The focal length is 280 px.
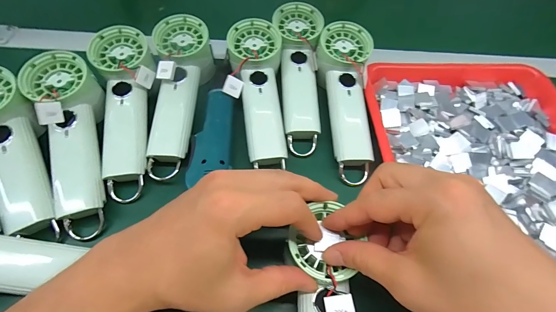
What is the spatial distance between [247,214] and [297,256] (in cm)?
7.4

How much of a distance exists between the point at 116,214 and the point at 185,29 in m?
0.226

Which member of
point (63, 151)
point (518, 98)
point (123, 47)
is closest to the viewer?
point (63, 151)

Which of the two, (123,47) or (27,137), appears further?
(123,47)

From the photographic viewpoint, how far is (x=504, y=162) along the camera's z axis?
1.049 ft

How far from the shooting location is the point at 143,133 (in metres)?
0.301

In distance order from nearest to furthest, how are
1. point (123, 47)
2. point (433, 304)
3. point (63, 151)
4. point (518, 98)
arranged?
point (433, 304)
point (63, 151)
point (123, 47)
point (518, 98)

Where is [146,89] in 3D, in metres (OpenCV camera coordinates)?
(-0.150, -0.075, 0.320)

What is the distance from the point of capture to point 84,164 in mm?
278

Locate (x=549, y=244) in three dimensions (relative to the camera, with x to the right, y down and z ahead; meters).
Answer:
(0.266, 0.087, 0.276)

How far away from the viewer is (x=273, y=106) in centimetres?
31.9

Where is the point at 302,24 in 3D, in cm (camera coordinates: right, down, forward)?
(3.2, -16.8, 36.0)

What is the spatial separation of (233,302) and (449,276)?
121mm

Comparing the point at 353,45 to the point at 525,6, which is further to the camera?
the point at 525,6

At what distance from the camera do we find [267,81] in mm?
325

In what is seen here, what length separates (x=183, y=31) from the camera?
0.339 metres

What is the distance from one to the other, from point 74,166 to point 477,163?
0.419 meters

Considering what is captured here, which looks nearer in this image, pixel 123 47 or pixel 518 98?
pixel 123 47

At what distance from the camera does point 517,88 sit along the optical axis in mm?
370

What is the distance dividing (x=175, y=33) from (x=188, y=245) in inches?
10.83

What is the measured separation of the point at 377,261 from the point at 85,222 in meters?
0.268

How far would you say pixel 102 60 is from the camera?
31.2 cm

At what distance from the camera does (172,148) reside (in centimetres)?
29.1
